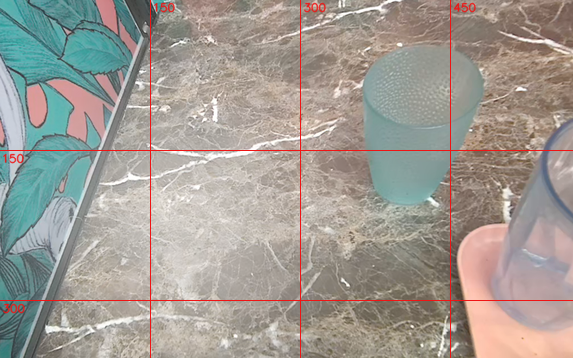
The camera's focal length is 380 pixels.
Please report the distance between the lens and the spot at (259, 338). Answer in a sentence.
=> From the viewpoint of this photo, the spot at (259, 338) is 31.8 centimeters away.
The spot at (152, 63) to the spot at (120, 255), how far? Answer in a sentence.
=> The straight-line distance between the spot at (152, 63) and the spot at (120, 255) is 28.7 centimeters.
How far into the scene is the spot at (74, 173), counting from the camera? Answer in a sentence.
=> From the lens, the spot at (74, 173) is about 48.2 centimeters away.
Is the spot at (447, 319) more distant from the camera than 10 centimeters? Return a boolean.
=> true
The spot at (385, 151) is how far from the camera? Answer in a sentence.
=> Relative to the camera, the spot at (385, 151) sits at a depth of 30.8 centimeters.
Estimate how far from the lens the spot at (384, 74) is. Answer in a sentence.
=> In camera coordinates, the spot at (384, 74) has a depth of 30.5 centimeters.
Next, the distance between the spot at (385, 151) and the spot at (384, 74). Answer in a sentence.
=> The estimated distance from the spot at (384, 74) to the spot at (385, 151) is 5.4 centimeters.
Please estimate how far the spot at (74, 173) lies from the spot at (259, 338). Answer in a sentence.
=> From the spot at (74, 173) to the spot at (259, 338) it is 33.4 centimeters.
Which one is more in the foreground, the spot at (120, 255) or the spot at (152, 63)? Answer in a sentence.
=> The spot at (120, 255) and the spot at (152, 63) differ in depth, and the closer of them is the spot at (120, 255).
